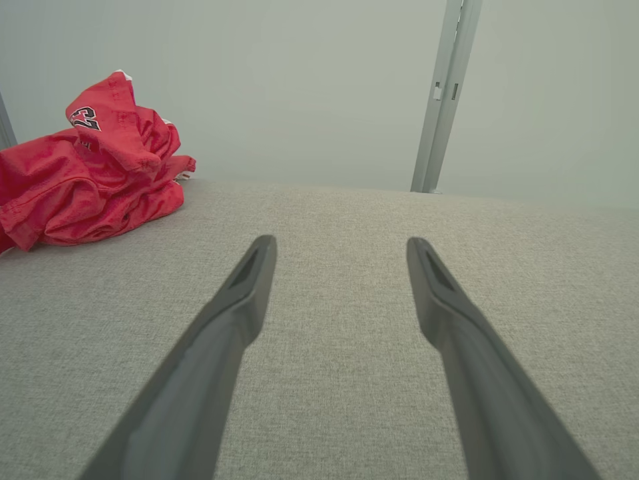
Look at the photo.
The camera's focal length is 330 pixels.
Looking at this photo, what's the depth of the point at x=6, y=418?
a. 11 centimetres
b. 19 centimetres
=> b
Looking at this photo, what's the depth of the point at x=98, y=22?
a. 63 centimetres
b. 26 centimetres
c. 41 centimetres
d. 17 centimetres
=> a
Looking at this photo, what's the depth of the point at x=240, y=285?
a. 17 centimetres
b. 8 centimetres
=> b
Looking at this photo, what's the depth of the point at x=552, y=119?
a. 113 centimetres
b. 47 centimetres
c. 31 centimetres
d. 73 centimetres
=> d
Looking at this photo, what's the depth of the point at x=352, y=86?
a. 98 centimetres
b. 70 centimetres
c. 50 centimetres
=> b
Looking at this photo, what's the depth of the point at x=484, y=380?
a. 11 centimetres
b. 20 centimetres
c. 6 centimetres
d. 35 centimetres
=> c
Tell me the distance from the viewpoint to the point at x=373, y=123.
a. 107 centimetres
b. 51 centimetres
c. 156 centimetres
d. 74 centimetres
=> d
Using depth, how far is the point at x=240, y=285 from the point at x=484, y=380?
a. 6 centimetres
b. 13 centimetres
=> a
